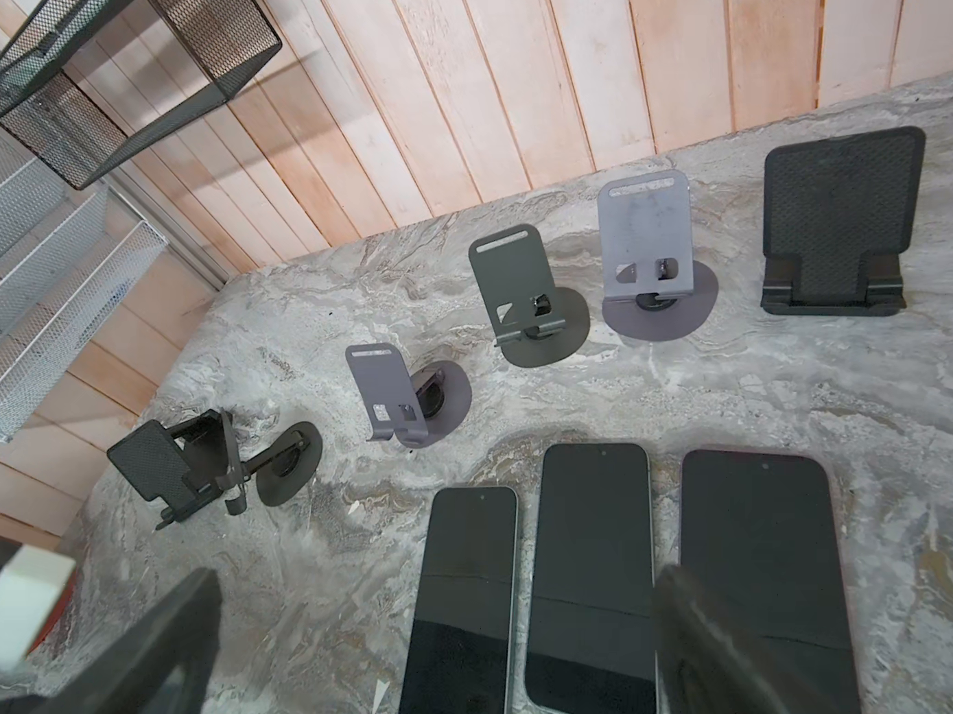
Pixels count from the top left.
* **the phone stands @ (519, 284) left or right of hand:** right
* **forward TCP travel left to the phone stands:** 0.281 metres
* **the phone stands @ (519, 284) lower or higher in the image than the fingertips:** higher
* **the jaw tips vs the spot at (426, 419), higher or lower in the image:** lower
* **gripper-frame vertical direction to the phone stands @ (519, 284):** down
